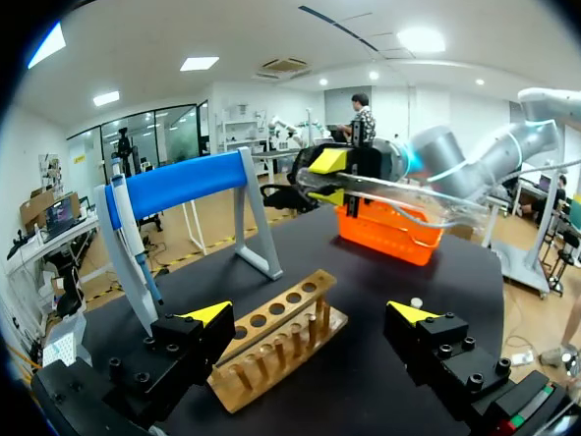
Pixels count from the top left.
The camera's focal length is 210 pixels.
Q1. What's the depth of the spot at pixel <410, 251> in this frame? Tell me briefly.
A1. Maybe 1.4 ft.

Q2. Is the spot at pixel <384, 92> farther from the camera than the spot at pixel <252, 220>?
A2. Yes.

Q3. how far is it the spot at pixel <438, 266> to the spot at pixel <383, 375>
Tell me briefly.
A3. approx 1.1 ft

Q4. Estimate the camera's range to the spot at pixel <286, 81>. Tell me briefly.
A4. 14.1 ft or so.

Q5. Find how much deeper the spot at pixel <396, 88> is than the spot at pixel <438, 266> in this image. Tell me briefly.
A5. The spot at pixel <396, 88> is farther by 12.1 ft.

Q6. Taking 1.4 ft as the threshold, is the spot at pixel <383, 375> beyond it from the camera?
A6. No.

